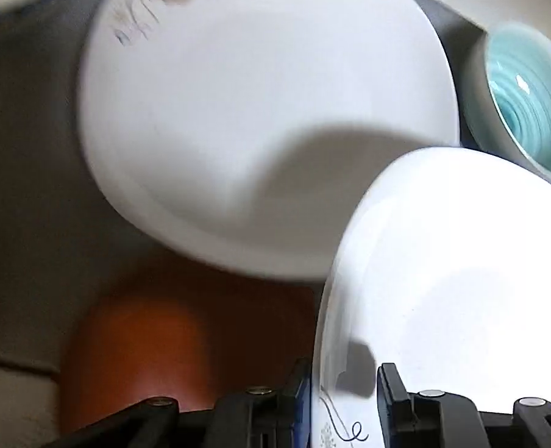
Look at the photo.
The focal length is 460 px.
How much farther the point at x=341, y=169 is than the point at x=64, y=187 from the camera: 0.044 metres.
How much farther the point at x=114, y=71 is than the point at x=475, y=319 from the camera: 0.026 metres.
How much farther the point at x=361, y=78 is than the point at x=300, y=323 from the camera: 0.040 metres.
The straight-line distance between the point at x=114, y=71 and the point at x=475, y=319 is 0.194 metres.
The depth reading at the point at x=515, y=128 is 0.303 metres.
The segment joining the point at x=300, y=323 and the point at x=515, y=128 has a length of 0.223 metres.
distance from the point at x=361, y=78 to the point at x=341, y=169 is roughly 0.060 metres
